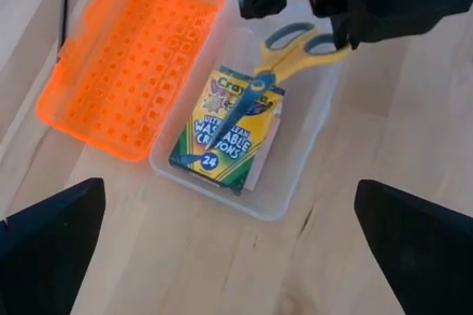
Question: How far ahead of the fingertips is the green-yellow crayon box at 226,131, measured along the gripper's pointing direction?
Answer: ~20.2cm

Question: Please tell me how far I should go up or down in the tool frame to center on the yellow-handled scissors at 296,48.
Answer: up: 2.5cm

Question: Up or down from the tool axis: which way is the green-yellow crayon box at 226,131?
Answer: down

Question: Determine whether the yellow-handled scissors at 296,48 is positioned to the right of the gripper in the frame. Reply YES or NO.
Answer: YES

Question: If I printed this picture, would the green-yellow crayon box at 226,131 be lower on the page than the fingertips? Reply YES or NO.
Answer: NO

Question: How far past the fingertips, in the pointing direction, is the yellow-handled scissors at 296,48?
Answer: ~23.8cm

